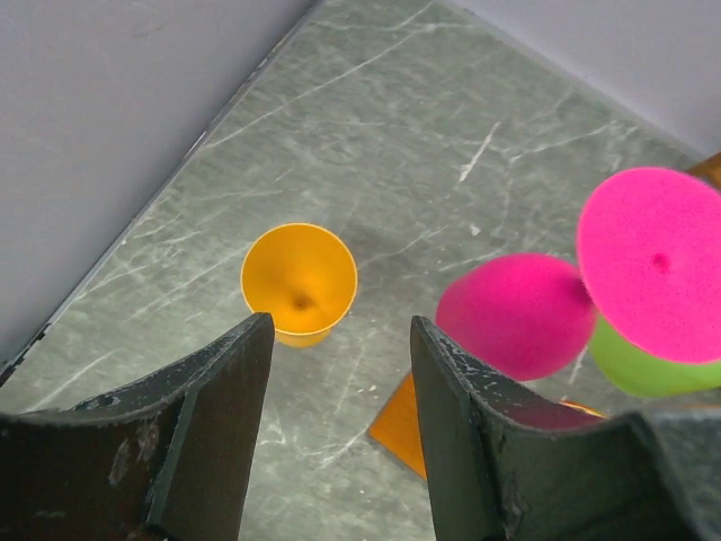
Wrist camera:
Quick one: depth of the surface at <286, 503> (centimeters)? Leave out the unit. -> 42.8
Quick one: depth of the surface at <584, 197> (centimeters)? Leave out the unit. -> 56.1
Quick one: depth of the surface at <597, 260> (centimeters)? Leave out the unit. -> 15.7
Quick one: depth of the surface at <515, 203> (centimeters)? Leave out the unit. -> 54.5
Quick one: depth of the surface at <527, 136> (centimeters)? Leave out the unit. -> 57.3
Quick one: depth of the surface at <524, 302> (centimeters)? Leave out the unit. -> 23.3
